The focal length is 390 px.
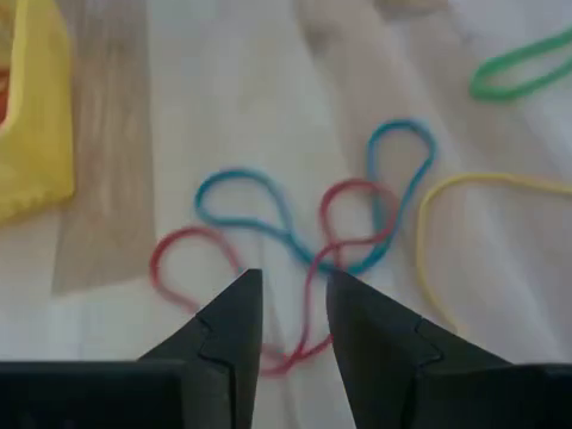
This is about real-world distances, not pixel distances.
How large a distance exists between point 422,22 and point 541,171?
0.103 meters

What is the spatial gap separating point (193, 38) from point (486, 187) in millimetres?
175

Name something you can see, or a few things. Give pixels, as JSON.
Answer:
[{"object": "red band", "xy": [188, 257]}]

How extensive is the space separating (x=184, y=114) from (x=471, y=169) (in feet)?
0.443

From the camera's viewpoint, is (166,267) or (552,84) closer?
(166,267)

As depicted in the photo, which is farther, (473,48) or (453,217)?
(473,48)

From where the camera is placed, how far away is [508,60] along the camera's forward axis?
191mm

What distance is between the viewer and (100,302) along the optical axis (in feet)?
0.489

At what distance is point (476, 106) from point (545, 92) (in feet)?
0.100

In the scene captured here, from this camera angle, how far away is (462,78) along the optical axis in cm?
18.8

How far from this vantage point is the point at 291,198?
16.4cm

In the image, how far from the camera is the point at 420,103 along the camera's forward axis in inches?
7.21

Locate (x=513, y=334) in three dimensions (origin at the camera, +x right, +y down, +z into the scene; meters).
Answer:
(0.075, 0.040, 0.132)

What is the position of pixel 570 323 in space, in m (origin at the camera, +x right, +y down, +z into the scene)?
(0.093, 0.036, 0.132)

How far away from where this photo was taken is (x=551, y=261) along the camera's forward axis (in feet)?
0.468

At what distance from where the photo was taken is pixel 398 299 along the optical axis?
0.140 m

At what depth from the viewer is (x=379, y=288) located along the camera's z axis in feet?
0.469

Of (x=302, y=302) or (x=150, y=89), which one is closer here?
(x=302, y=302)
